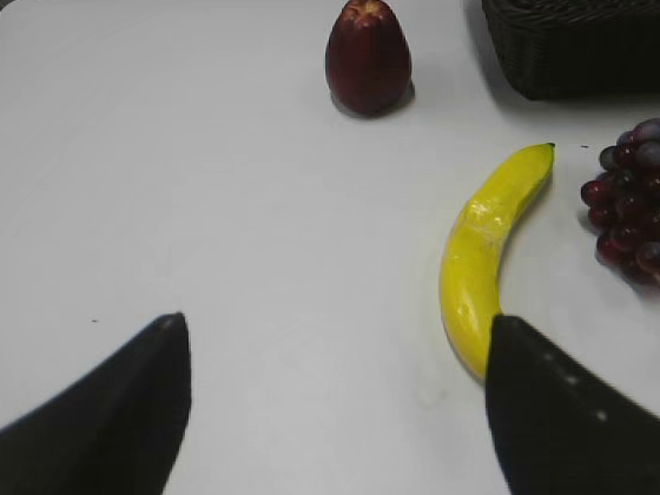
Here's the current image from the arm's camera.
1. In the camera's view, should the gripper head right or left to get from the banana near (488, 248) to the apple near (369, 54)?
left
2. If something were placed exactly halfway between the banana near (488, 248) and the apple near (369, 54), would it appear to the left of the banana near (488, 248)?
yes
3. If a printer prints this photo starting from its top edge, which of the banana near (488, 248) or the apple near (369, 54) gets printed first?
the apple
